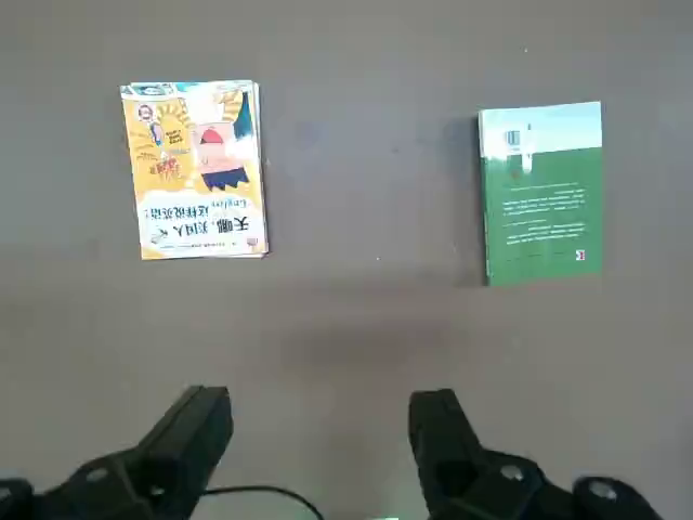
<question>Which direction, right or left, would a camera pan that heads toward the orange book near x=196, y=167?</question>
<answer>Left.</answer>
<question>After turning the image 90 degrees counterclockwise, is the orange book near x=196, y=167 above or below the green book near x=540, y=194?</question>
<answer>Below.</answer>
